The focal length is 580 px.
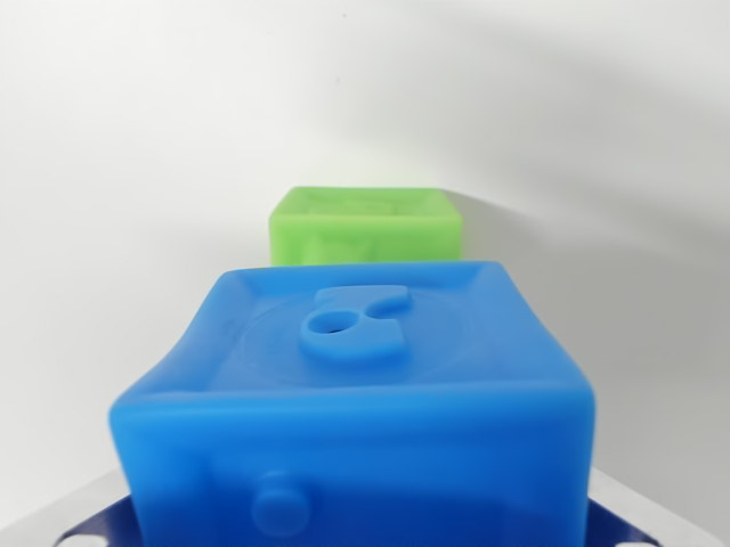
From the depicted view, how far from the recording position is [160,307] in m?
0.219

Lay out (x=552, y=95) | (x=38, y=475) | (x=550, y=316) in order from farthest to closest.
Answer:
(x=38, y=475) → (x=550, y=316) → (x=552, y=95)

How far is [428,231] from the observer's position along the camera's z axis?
0.157 m

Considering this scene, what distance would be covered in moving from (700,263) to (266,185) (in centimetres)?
16.1

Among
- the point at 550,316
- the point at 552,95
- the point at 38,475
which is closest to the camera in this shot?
the point at 552,95

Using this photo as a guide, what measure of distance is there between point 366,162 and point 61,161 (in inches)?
4.21

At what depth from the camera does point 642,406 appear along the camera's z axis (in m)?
0.230

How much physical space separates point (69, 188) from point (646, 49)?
20.4cm

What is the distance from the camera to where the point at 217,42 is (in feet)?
0.633

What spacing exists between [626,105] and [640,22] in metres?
0.026

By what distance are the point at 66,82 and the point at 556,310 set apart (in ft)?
0.626

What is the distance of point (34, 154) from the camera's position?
203mm

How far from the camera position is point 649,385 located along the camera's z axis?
227 millimetres

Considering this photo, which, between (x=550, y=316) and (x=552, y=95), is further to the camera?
(x=550, y=316)

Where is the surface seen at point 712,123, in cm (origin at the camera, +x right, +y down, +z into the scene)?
(11.6, -5.2, 20.0)

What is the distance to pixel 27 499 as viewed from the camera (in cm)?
24.3

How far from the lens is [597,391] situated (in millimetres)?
228

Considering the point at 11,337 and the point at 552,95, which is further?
the point at 11,337

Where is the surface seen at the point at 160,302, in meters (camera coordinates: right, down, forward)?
(-0.080, 0.010, 0.218)

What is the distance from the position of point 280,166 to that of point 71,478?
157mm

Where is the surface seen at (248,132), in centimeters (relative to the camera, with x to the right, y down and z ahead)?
(-4.4, -5.0, 20.1)

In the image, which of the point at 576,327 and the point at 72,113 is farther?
the point at 576,327

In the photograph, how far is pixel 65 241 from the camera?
0.212 m
